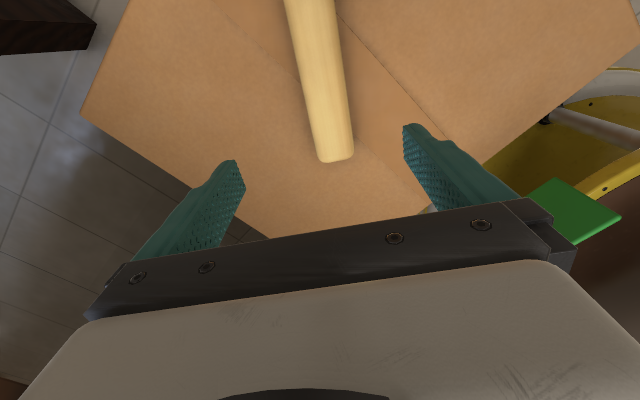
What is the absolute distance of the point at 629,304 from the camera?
0.451 m

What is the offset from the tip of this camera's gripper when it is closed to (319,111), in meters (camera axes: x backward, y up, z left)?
(-0.131, 0.075, 0.000)

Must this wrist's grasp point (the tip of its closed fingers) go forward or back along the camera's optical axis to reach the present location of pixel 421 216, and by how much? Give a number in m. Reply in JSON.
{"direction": "back", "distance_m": 0.110}

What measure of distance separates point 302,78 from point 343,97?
0.164 feet

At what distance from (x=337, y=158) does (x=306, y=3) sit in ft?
0.538

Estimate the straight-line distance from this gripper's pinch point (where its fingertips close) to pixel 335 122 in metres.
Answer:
0.153

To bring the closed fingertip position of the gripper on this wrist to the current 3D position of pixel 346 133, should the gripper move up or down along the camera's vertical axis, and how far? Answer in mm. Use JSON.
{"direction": "up", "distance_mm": 53}

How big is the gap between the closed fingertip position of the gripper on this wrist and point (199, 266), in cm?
12.2

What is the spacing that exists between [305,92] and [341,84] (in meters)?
0.041

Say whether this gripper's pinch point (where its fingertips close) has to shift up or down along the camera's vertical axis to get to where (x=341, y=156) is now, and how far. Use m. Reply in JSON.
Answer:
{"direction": "up", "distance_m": 0.028}

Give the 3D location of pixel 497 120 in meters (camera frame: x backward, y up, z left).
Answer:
(-0.355, 0.103, -0.230)

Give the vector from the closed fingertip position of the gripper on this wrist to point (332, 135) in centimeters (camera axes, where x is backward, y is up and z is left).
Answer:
(-14.6, 5.1, -1.5)

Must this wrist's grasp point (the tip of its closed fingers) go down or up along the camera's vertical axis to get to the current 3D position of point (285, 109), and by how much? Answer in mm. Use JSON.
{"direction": "up", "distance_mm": 87}

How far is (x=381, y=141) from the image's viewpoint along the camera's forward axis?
365 millimetres

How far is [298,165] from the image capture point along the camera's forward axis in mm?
386

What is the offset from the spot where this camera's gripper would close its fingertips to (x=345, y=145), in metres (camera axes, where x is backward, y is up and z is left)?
(-0.153, 0.040, -0.032)

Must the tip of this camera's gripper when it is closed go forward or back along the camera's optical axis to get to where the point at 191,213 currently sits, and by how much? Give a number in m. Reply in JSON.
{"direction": "back", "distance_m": 0.055}

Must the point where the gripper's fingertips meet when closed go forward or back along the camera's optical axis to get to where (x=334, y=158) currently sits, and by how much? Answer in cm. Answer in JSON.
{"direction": "forward", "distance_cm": 16.3}

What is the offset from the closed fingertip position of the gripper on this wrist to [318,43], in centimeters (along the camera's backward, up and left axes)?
(-9.6, 13.3, 0.1)

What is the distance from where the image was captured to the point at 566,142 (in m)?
0.558
